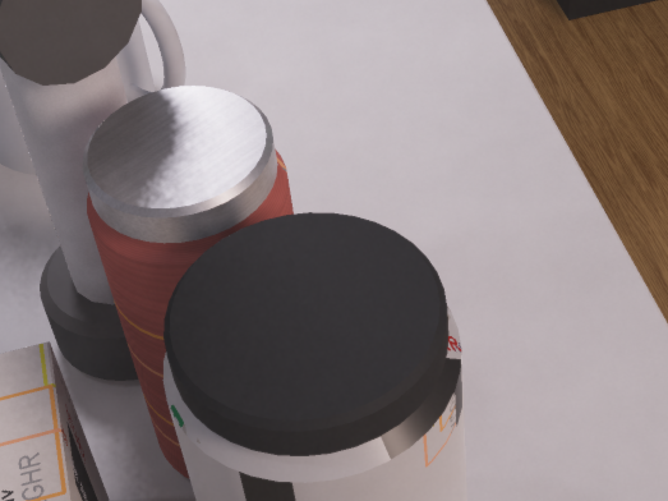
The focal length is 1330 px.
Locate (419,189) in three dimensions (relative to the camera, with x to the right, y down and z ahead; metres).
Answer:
(0.039, -0.028, 0.605)

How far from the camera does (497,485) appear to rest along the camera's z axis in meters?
0.496

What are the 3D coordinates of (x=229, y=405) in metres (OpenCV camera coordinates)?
(-0.027, 0.040, 0.344)

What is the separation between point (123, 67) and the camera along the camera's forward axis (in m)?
0.616

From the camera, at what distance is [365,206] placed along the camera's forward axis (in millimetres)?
601

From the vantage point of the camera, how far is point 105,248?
41.9 centimetres

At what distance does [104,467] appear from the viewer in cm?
51.6

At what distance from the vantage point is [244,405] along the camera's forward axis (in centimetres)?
34.3

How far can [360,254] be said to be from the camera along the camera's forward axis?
37.6 cm

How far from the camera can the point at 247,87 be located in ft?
2.188

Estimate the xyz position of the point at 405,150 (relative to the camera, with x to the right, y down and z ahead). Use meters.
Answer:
(0.034, -0.047, 0.625)

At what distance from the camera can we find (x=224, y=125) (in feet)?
1.376
